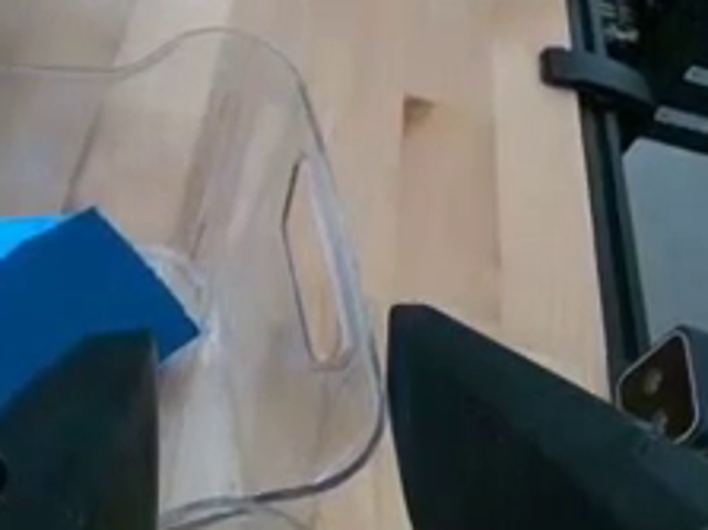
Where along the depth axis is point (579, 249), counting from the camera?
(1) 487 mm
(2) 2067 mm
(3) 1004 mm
1
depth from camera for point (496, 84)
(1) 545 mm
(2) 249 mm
1
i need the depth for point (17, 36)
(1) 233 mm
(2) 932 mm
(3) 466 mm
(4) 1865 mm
3
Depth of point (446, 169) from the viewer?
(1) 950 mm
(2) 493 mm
2
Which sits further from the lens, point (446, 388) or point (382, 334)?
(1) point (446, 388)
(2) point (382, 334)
2
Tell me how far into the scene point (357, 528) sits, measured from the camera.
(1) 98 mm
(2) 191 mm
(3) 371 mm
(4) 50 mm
3
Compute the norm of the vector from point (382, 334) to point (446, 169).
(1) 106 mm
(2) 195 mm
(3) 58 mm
1
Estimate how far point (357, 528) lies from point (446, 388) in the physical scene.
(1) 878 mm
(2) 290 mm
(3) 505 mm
2
